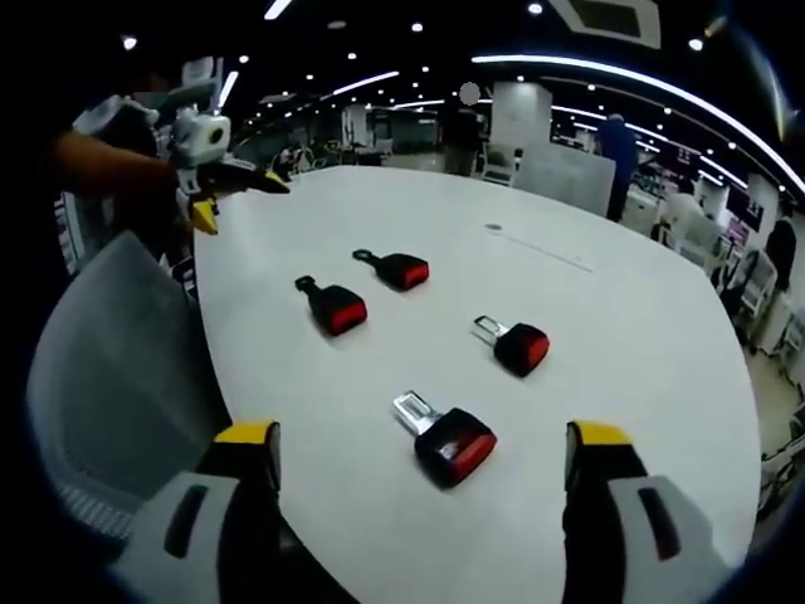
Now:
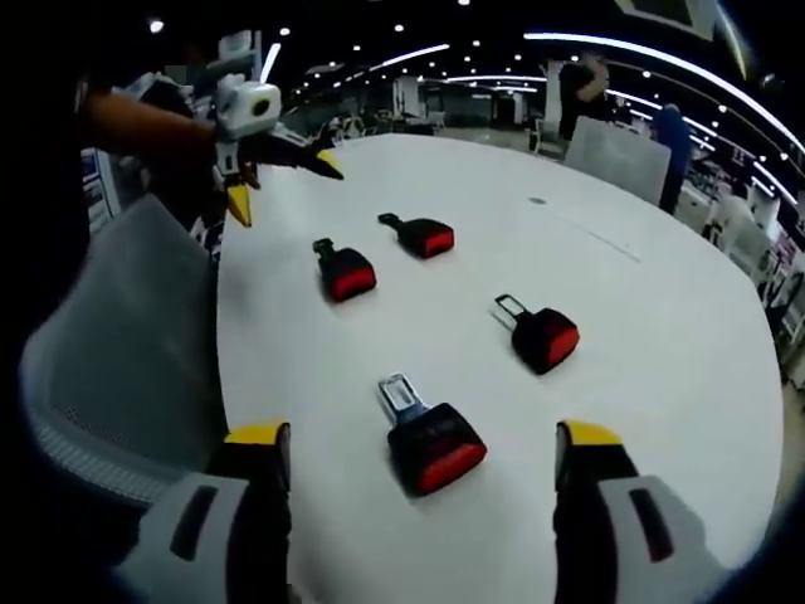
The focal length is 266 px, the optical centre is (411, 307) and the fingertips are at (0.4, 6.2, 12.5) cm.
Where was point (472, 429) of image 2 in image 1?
[482, 424]
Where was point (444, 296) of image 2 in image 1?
[429, 322]
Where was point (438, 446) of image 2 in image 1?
[458, 443]
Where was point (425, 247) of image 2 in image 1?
[405, 280]
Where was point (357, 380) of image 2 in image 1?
[371, 400]
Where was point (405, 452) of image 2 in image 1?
[431, 453]
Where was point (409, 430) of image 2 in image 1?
[431, 435]
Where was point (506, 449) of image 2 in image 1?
[510, 436]
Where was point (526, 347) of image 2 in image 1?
[507, 357]
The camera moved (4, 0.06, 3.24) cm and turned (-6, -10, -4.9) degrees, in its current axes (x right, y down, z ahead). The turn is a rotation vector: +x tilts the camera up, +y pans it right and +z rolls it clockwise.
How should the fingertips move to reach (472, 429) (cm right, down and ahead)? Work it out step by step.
In image 1: (482, 424)
Lens distortion: small
With the camera's turn undone = (482, 424) rotated by (6, 10, 4.9) degrees = (521, 406)
Disparity in x = 521 − 472 = 49 px
Pixels from centre = 521 − 411 = 110 px
Depth = (focal length × move right − pixels from centre × move ahead) / disparity = (266 × 4 − 110 × 3.24) / 49 = (1064 − 356.4) / 49 = 707.6 / 49 = 14.4 cm
Right of the camera ≈ 3.6 cm
Down from the camera ≈ 7.3 cm
From the fingertips = (right, down, depth) − fingertips = (3.6, 7.3, 14.4) − (0.4, 6.2, 12.5) = (3.2, 1.1, 1.9) cm
Is that point where the fingertips would close? no
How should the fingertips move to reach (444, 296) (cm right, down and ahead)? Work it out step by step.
In image 1: (429, 322)
Lens distortion: small
With the camera's turn undone = (429, 322) rotated by (6, 10, 4.9) degrees = (476, 298)
Disparity in x = 476 − 444 = 32 px
Pixels from centre = 476 − 411 = 65 px
Depth = (focal length × move right − pixels from centre × move ahead) / disparity = (266 × 4 − 65 × 3.24) / 32 = (1064 − 210.6) / 32 = 853.4 / 32 = 26.7 cm
Right of the camera = (x − centre x) × depth / focal length = (444 − 411) × 26.7 / 266 = 3.3 cm
Down from the camera = (y − centre y) × depth / focal length = (296 − 307) × 26.7 / 266 = -1.1 cm
From the fingertips = (right, down, depth) − fingertips = (3.3, -1.1, 26.7) − (0.4, 6.2, 12.5) = (2.9, -7.3, 14.2) cm
Is that point where the fingertips would close? no
